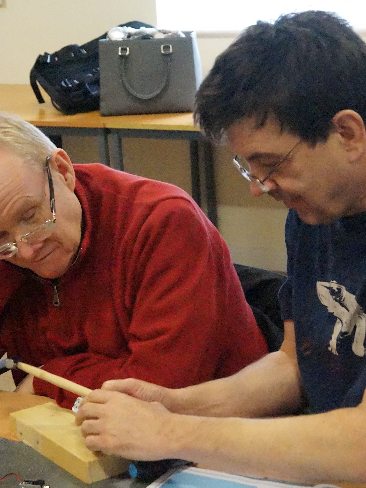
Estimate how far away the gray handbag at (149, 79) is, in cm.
425.4
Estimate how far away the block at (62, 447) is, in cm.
161.7
